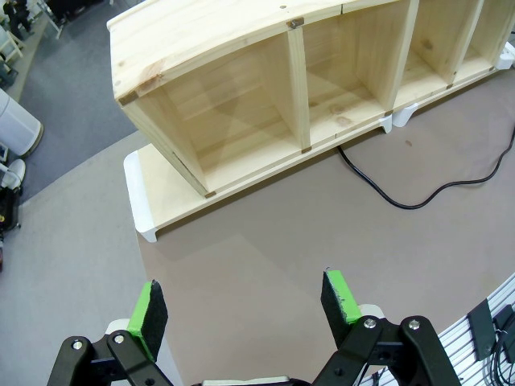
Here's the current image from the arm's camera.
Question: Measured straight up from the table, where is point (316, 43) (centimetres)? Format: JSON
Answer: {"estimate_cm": 12.6}

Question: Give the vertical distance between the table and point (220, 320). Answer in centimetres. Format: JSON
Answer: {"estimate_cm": 0.0}

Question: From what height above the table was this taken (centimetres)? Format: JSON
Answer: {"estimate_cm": 52.2}

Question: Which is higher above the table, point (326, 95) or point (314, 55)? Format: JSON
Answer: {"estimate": "point (314, 55)"}

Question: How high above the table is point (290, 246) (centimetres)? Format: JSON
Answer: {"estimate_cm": 0.0}

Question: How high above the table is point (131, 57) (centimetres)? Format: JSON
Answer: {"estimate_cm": 34.1}

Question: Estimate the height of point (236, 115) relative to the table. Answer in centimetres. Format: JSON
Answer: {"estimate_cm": 7.0}

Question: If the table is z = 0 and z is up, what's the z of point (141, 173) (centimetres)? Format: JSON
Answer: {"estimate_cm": 5.3}

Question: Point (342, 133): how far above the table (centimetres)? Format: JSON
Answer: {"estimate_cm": 6.4}

